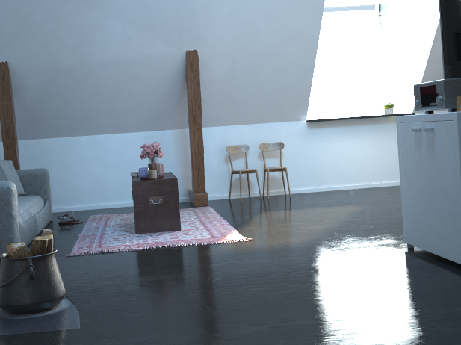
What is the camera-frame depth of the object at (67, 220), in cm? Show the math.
Opposite edges: (58, 224), (82, 221)
True size across the view ≈ 26.4 cm
Size in the image = sqrt((82 - 58)^2 + (224 - 221)^2) = 24 px
Focal length ≈ 660 px
Distance from the camera = focal length * true size / size in the image = 660 * 26.4 / 24 = 726.0 cm
